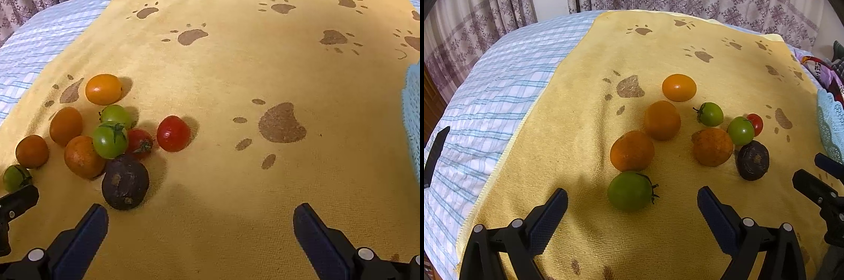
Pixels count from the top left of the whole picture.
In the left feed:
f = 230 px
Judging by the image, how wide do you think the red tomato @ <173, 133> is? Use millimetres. 28 millimetres
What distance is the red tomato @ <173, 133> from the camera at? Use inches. 7.0 inches
